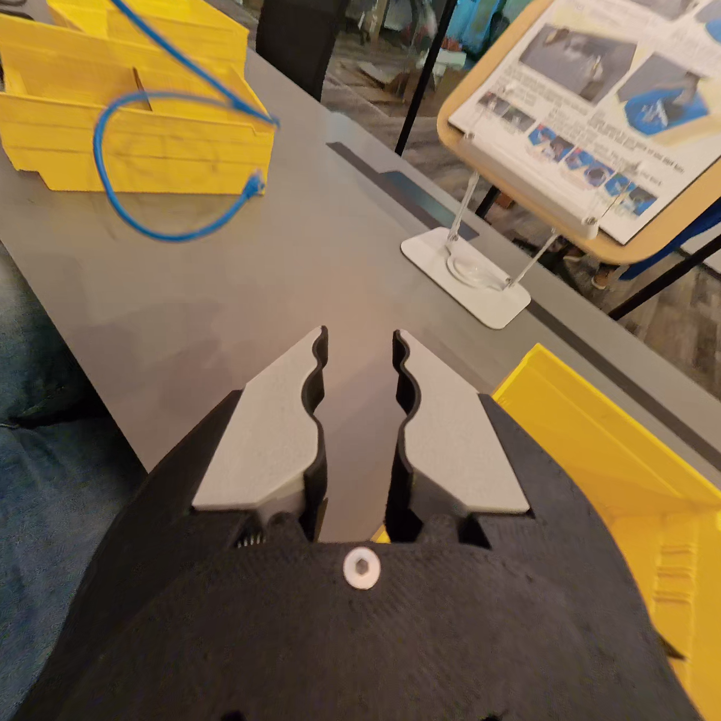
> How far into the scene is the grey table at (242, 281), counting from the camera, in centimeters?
38.3 centimeters
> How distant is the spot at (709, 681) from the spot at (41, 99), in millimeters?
723 millimeters
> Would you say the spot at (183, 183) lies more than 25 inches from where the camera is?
No
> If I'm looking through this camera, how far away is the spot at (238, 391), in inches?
3.7 inches
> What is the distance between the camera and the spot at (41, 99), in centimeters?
30.4 centimeters
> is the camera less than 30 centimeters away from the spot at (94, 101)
No
